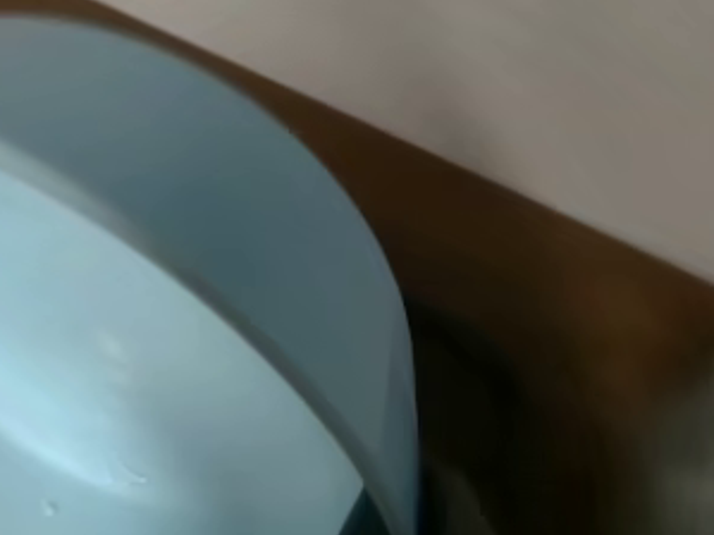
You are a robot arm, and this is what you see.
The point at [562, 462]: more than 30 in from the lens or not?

no

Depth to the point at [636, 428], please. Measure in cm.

47.9 cm

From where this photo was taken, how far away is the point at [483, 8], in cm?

42.5 cm

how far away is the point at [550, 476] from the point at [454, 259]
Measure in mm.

148 mm

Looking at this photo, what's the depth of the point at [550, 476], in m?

0.452 m

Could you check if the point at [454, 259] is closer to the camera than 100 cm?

yes

